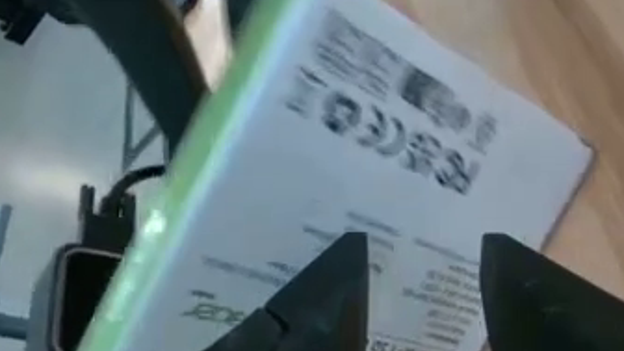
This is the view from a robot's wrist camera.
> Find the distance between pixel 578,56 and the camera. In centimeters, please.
14.8
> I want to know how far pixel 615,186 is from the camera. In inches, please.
5.2
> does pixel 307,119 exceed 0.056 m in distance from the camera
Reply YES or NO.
YES
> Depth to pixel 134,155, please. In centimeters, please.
235.9
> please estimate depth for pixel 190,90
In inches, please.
4.9
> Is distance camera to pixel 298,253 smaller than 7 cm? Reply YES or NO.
NO
